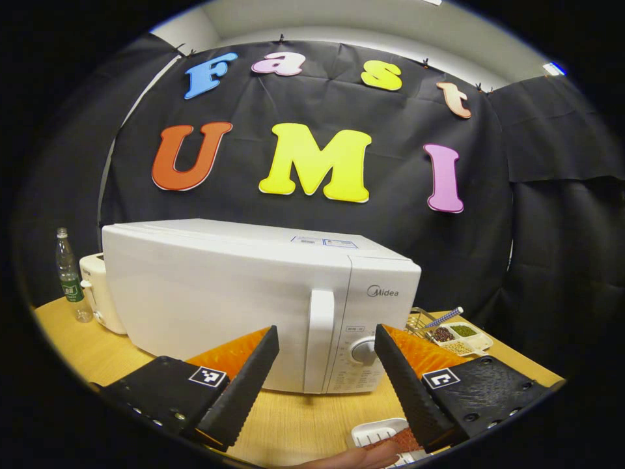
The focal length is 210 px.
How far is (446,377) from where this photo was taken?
5.5cm

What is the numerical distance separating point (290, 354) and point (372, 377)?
0.117 metres

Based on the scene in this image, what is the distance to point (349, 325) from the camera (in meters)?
0.186

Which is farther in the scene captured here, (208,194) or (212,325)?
(208,194)

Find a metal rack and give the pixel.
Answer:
(420, 319)

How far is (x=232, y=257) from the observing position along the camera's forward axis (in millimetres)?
177

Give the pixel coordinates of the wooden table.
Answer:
(302, 417)

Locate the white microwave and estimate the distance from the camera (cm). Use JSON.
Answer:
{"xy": [230, 299], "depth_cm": 18.2}

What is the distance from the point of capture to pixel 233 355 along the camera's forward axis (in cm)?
9.6

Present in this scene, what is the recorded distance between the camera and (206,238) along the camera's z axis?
19.5 cm

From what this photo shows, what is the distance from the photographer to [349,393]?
0.716 feet

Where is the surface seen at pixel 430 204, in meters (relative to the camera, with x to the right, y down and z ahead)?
(0.422, -0.124, 0.653)

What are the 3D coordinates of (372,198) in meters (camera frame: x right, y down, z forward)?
(0.194, -0.136, 0.652)

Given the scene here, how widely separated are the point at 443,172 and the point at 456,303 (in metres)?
0.624

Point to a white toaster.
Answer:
[97, 293]

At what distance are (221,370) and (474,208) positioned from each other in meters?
0.952

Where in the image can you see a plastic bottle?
(69,277)

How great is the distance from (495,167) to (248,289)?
3.697 feet

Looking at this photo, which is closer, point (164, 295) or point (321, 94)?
point (164, 295)

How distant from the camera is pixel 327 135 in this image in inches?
25.26

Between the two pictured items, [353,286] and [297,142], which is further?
[297,142]

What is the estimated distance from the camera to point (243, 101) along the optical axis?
602 millimetres
